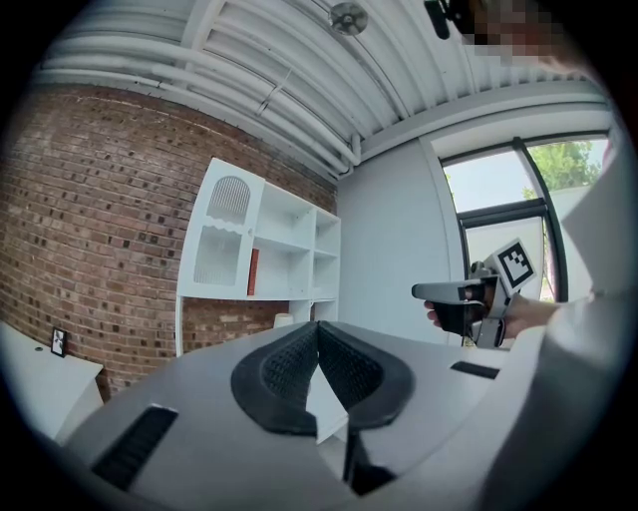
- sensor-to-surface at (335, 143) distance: 45.4 inches
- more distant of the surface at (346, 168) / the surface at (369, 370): The surface at (346, 168)
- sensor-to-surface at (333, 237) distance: 50.1 inches
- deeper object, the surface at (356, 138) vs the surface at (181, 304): The surface at (356, 138)
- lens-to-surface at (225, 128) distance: 34.9 inches
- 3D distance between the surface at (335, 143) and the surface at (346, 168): 14.2 inches
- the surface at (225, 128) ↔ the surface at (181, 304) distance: 52.1 inches
